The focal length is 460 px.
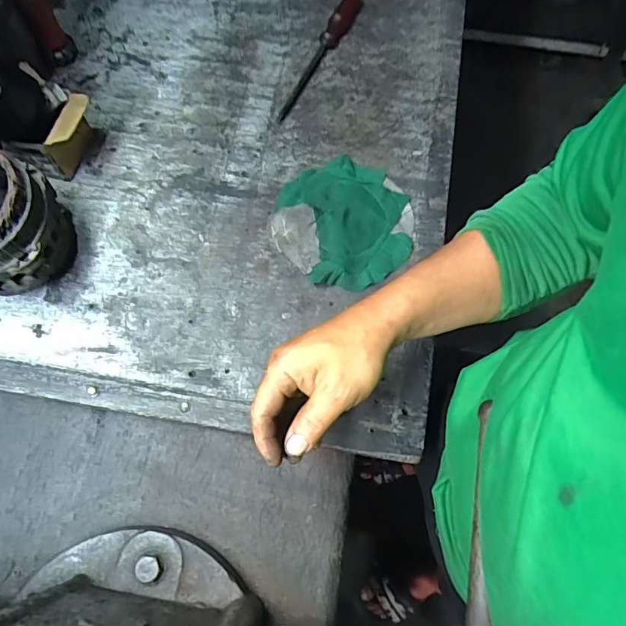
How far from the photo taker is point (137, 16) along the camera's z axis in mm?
666

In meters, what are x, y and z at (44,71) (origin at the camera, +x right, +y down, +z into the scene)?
(-0.349, -0.311, 0.602)

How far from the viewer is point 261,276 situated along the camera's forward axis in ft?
1.761

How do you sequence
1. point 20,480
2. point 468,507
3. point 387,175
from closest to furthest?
point 468,507 → point 20,480 → point 387,175

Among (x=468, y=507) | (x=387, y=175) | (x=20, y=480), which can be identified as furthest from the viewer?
(x=387, y=175)

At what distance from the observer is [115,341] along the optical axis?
0.503 meters

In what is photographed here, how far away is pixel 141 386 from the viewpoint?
49.1 cm

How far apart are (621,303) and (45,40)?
0.706 metres

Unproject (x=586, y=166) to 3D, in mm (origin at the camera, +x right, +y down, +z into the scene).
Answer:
(202, -108, 354)

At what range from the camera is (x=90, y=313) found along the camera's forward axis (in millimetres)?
512

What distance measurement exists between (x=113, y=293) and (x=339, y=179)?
11.82 inches

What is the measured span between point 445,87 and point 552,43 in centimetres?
152.3

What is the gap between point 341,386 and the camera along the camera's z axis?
0.336 metres

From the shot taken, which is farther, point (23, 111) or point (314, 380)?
point (23, 111)

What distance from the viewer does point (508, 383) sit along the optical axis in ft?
1.135

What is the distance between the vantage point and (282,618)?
436mm

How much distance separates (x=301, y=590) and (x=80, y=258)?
438 mm

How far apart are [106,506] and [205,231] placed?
1.071ft

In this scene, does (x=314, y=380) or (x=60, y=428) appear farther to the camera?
(x=60, y=428)

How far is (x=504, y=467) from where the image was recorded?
0.304 metres

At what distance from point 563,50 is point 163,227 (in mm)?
1909

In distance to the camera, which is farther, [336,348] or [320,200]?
[320,200]

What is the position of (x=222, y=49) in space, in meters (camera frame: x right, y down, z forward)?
(-0.125, -0.360, 0.646)
